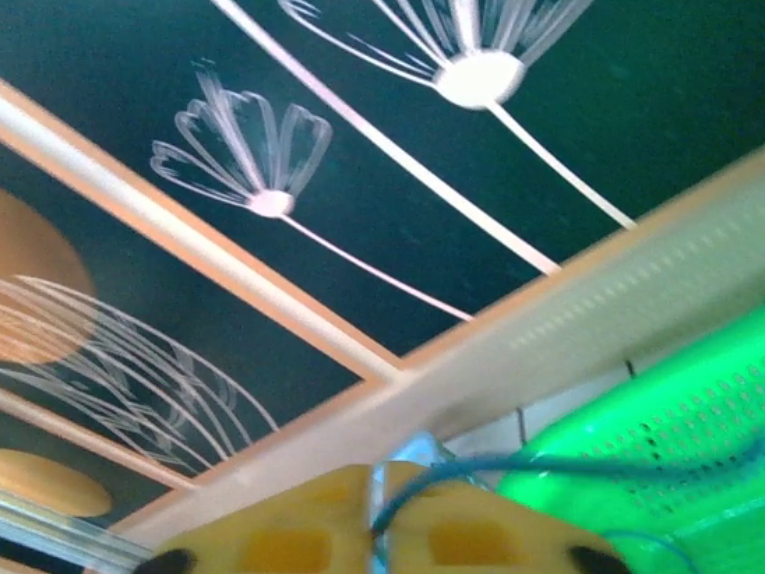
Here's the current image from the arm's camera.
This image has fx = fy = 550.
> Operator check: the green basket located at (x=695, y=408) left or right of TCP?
Right.
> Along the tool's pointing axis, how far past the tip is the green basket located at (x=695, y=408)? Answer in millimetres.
153 millimetres.
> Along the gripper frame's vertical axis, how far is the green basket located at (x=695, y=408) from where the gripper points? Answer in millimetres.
105 millimetres down.
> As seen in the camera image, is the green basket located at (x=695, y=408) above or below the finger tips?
Above.
